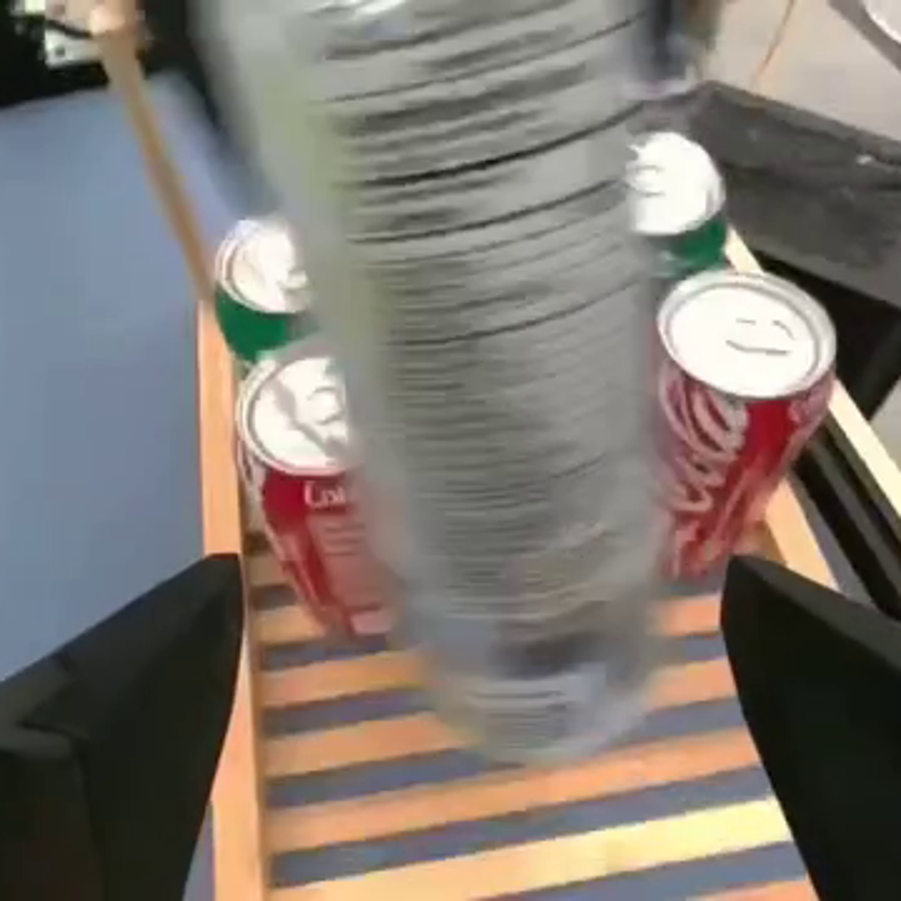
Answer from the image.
In the plane normal to the approach direction, the tool must move to align with the silver can seen at (436, 111) by 8 mm to the left and 60 mm up.
Along where the gripper points, the separation between its tips and the silver can seen at (436, 111) is 7 mm.
